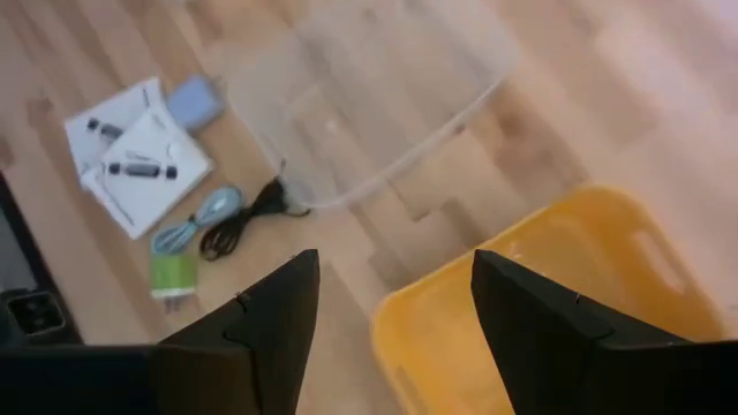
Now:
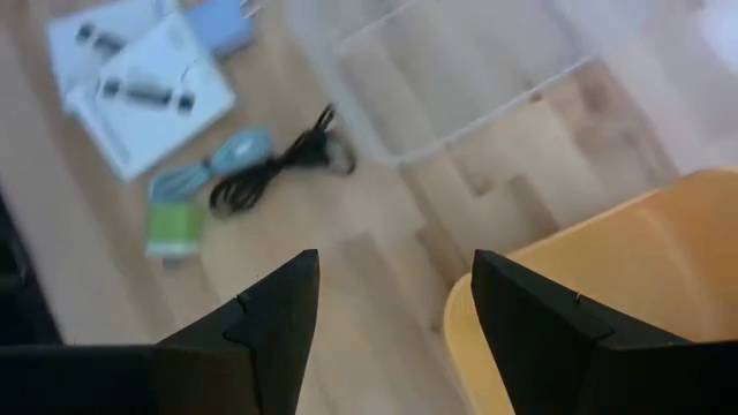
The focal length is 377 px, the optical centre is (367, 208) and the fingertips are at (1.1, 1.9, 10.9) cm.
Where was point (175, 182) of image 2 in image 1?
[171, 236]
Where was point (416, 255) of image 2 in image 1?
[370, 278]
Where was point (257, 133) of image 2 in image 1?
[231, 189]
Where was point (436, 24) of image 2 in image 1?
[369, 77]
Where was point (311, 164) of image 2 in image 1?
[274, 211]
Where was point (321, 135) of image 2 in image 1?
[278, 186]
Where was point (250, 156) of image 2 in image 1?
[227, 208]
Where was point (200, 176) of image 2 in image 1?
[189, 230]
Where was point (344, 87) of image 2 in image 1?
[296, 141]
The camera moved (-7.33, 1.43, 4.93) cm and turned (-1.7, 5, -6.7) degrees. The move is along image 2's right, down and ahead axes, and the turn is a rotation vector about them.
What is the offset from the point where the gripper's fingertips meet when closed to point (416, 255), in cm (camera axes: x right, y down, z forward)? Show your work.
Same point in image 1: (370, 278)
Lens distortion: small
With the camera's turn undone = (370, 278) rotated by (1.7, -5, 6.7) degrees = (330, 265)
Parallax in x = 330 - 416 = -86 px
Pixels from centre = 330 - 367 = -37 px
Depth = (focal length × move right - pixels from centre × move ahead) / parallax = (377 × (-7.33) - (-37) × 4.93) / (-86) = (-2763.41 - (-182.41)) / (-86) = -2581 / (-86) = 30.0 cm
Right of the camera = (x - centre x) × depth / focal length = (416 - 367) × 30.0 / 377 = 3.9 cm
Down from the camera = (y - centre y) × depth / focal length = (255 - 208) × 30.0 / 377 = 3.7 cm
Offset = (right, down, depth) - fingertips = (3.9, 3.7, 30.0) - (1.1, 1.9, 10.9) = (2.8, 1.8, 19.1) cm
Between the fingers? no
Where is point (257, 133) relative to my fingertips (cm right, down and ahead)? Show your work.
Same point in image 1: (231, 189)
Lens distortion: small
With the camera's turn undone = (231, 189) rotated by (1.7, -5, 6.7) degrees = (196, 159)
Parallax in x = 196 - 257 = -61 px
Pixels from centre = 196 - 367 = -171 px
Depth = (focal length × move right - pixels from centre × move ahead) / parallax = (377 × (-7.33) - (-171) × 4.93) / (-61) = (-2763.41 - (-843.03)) / (-61) = -1920.38 / (-61) = 31.5 cm
Right of the camera = (x - centre x) × depth / focal length = (257 - 367) × 31.5 / 377 = -9.2 cm
Down from the camera = (y - centre y) × depth / focal length = (133 - 208) × 31.5 / 377 = -6.3 cm
Offset = (right, down, depth) - fingertips = (-9.2, -6.3, 31.5) - (1.1, 1.9, 10.9) = (-10.3, -8.2, 20.6) cm
Between the fingers? no
